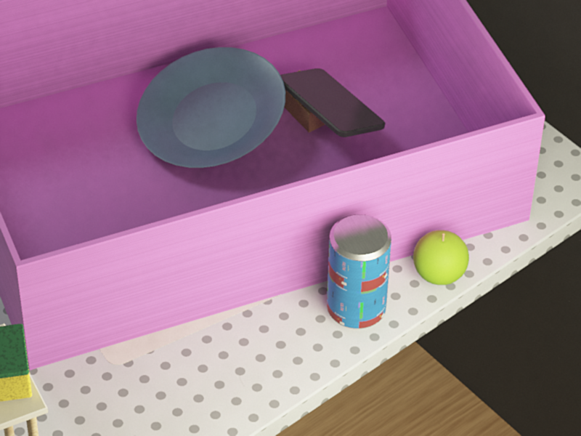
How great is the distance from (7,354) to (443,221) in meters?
0.625

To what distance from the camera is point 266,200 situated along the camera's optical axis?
2.168 meters

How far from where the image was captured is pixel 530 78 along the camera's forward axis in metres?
2.782

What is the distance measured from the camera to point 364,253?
7.128 feet

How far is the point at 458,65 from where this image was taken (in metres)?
2.432

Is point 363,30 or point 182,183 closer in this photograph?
point 182,183

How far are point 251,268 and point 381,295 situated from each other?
0.473ft

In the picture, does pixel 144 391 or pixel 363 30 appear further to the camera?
pixel 363 30

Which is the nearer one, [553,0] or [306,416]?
[553,0]

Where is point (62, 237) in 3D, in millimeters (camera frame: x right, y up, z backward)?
(-260, -23, -2340)

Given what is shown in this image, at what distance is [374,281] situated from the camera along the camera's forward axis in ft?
7.225

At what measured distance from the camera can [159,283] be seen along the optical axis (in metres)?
2.197

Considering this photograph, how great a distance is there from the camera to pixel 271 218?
2192 millimetres

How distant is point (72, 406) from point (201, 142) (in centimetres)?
40.2

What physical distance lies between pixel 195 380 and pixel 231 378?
0.038 metres

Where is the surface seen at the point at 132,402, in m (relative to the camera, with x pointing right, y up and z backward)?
(-0.168, -0.196, -2.189)

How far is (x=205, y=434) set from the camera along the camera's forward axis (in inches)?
85.08
